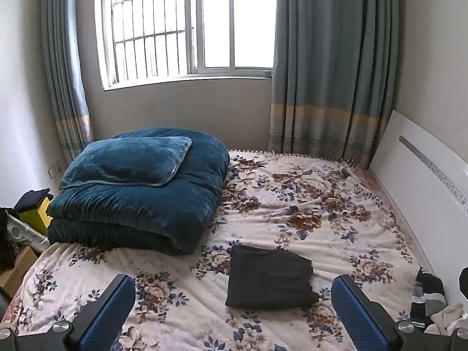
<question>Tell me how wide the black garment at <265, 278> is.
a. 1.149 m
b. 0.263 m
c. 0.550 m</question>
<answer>b.</answer>
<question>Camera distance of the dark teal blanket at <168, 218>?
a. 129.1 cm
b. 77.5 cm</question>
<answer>b.</answer>
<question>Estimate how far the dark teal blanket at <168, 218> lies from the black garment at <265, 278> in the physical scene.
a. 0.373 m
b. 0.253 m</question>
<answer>a.</answer>
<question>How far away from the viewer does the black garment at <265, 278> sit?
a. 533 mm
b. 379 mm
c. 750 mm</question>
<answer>c.</answer>
